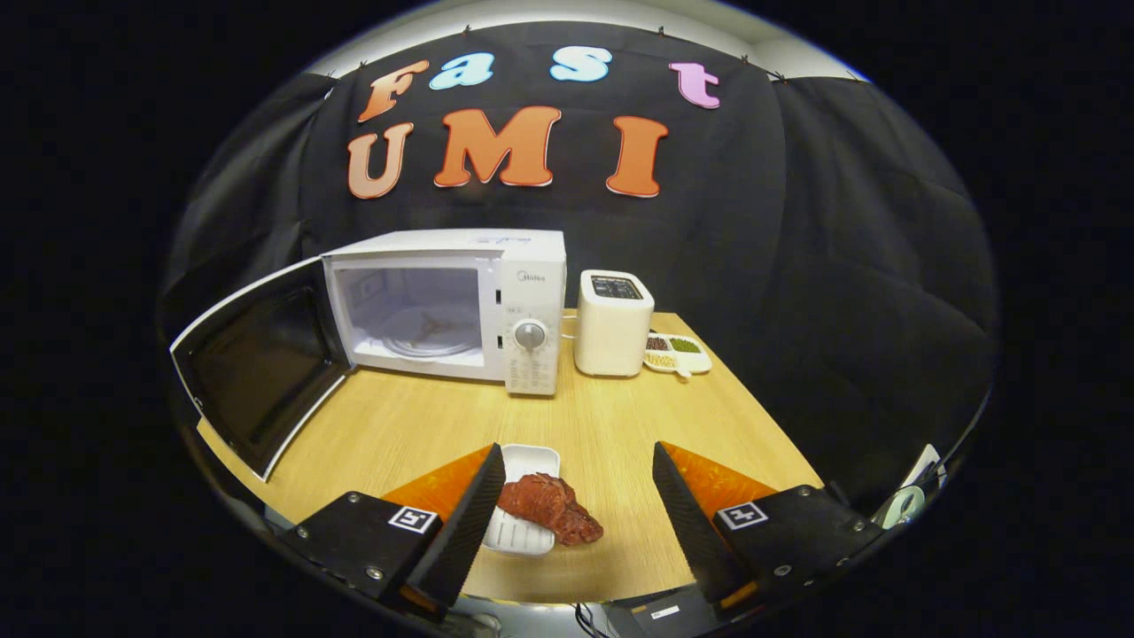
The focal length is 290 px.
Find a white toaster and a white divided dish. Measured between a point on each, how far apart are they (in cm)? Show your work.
White toaster: at (616, 299), depth: about 44.5 cm
White divided dish: at (517, 537), depth: about 21.1 cm
Difference across the image: about 31.3 cm
Depth difference = 44.5 - 21.1 = 23.4 cm
Total distance = sqrt(difference across the image^2 + depth difference^2) = sqrt(31.3^2 + 23.4^2) = 39.1 cm
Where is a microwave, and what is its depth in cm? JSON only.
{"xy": [340, 324], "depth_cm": 39.1}
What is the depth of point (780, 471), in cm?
28.3
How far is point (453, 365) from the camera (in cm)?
45.0
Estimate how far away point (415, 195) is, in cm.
67.0
